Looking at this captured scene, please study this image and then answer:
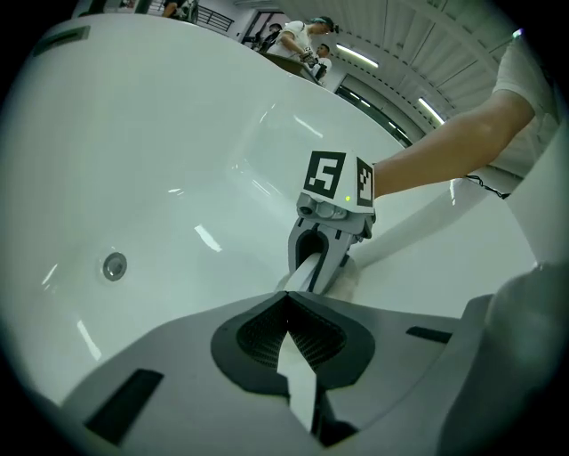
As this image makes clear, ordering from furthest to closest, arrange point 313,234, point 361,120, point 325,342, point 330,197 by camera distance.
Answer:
point 361,120
point 313,234
point 330,197
point 325,342

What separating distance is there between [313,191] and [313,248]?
9.4 centimetres

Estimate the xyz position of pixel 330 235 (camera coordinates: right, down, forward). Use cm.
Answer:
(6.1, 0.9, 17.5)

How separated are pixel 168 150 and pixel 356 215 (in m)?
0.485

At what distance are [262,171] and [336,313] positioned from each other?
55.1 cm

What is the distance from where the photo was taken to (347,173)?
0.127 m

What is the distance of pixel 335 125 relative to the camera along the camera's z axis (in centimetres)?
39.6

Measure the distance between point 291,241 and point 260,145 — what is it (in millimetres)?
464

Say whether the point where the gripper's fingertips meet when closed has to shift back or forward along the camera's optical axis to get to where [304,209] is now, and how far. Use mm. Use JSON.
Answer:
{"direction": "forward", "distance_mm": 72}

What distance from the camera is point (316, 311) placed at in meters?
0.071

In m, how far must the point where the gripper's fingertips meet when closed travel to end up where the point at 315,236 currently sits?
0.106

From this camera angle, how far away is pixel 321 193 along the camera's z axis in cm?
15.1

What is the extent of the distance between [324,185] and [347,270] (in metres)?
0.147

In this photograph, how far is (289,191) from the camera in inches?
20.42

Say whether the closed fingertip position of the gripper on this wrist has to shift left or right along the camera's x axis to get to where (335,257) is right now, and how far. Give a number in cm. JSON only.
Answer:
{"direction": "right", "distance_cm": 5.7}

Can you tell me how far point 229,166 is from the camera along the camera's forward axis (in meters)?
0.486

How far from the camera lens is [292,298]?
93 mm

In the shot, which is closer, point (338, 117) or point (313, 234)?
point (313, 234)

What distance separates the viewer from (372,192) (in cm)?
15.2

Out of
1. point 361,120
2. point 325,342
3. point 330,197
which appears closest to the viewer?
point 325,342

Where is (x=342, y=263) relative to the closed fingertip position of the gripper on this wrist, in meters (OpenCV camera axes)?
(0.074, -0.004, 0.070)

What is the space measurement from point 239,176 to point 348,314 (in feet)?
1.794

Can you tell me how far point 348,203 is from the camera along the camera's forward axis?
0.423 feet

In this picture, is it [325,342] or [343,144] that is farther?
[343,144]

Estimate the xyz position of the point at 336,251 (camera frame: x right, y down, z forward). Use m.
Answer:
(0.067, 0.030, 0.167)

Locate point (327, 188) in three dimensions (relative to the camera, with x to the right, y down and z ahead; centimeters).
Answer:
(4.8, -4.5, 14.5)
